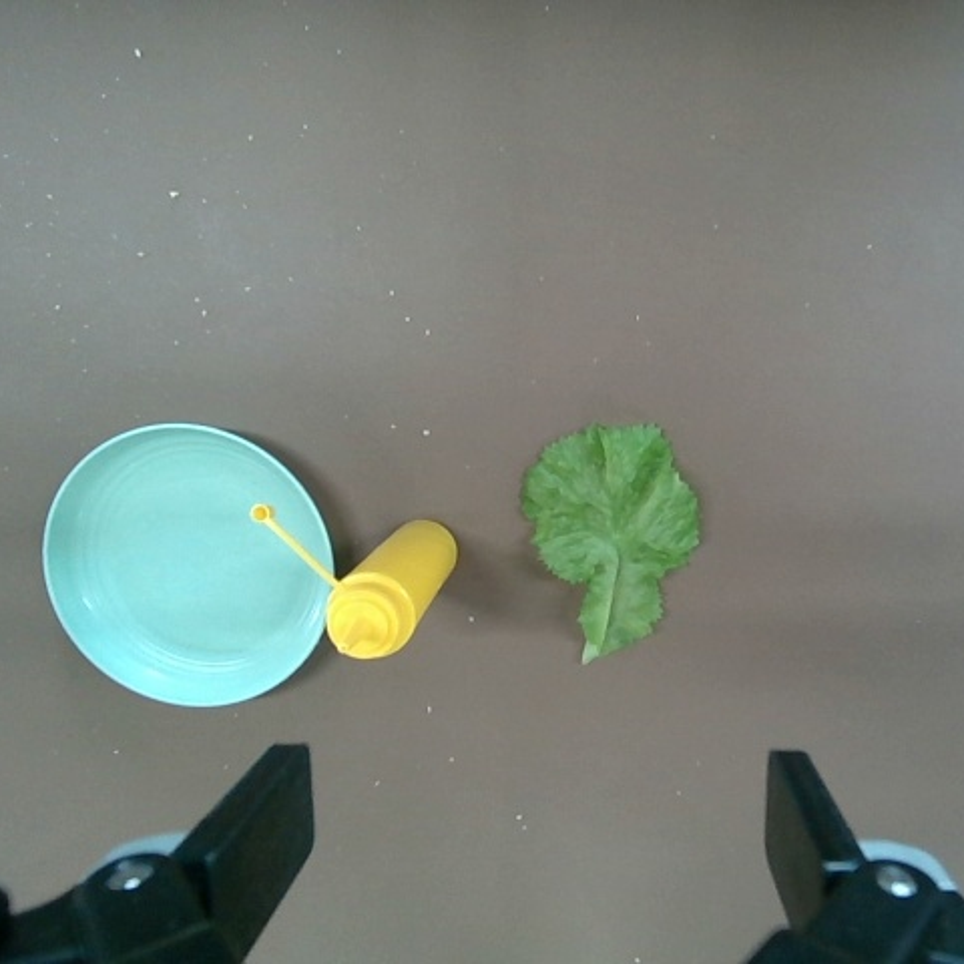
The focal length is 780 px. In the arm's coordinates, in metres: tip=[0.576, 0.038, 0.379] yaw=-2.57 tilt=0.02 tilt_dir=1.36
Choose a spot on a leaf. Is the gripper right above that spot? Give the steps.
Leaf: at (607, 501)
Where the gripper would land: (583, 503)
Offset right in the picture ~ 0.016 m
Offset up in the picture ~ 0.001 m
Picture right, in the arm's axes = (cos(yaw), sin(yaw)) = (cos(-2.57), sin(-2.57)) = (-0.841, -0.541)
Picture up, in the arm's axes = (-sin(yaw), cos(yaw)) = (0.541, -0.841)
Move = offset right * picture right + offset up * picture up = 0.016 * (-0.841, -0.541) + 0.001 * (0.541, -0.841) = (-0.013, -0.009) m
Goal = tip + move = (0.576, 0.038) + (-0.013, -0.009) = (0.563, 0.029) m
Distance to move = sqrt((-0.013)**2 + (-0.009)**2) = 0.016 m
Lined up (within 0.02 m)? 0.016 < 0.02, so yes
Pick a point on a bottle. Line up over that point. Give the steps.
Bottle: at (376, 607)
Where the gripper would land: (583, 503)
Offset right in the picture ~ -0.102 m
Offset up in the picture ~ -0.032 m
Picture right, in the arm's axes = (cos(yaw), sin(yaw)) = (cos(-2.57), sin(-2.57)) = (-0.841, -0.541)
Picture up, in the arm's axes = (-sin(yaw), cos(yaw)) = (0.541, -0.841)
Move = offset right * picture right + offset up * picture up = -0.102 * (-0.841, -0.541) + (-0.032) * (0.541, -0.841) = (0.068, 0.082) m
Goal = tip + move = (0.576, 0.038) + (0.068, 0.082) = (0.644, 0.120) m
Distance to move = sqrt(0.068**2 + 0.082**2) = 0.107 m
Lined up to begin with (within 0.02 m)? 0.107 >= 0.02, so no
